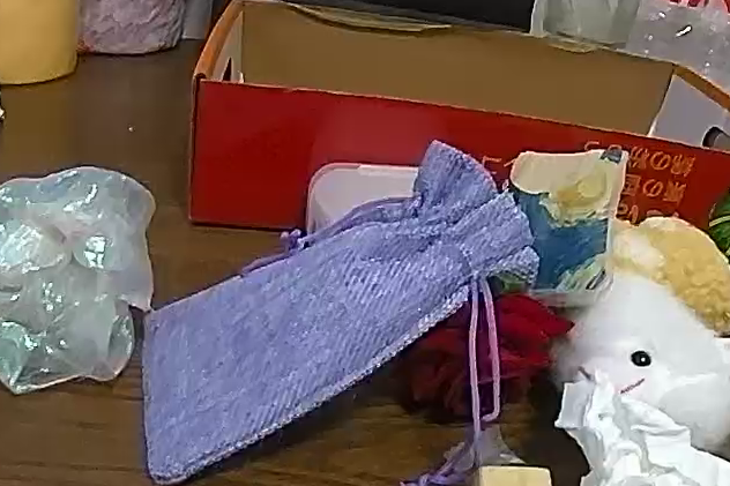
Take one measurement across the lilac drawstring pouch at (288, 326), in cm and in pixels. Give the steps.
True size: about 13.5 cm
Endpoints: (145, 413), (508, 195)
Size in pixels = sqrt((508 - 145)^2 + (413 - 195)^2) = 423 px
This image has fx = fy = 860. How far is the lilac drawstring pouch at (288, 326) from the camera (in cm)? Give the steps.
Depth = focal length * true size / size in pixels = 860 * 13.5 / 423 = 27.4 cm
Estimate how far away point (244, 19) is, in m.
0.546
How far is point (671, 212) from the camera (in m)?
0.428
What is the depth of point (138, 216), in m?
0.283
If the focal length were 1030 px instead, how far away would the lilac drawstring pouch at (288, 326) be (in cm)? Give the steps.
Depth = focal length * true size / size in pixels = 1030 * 13.5 / 423 = 32.9 cm
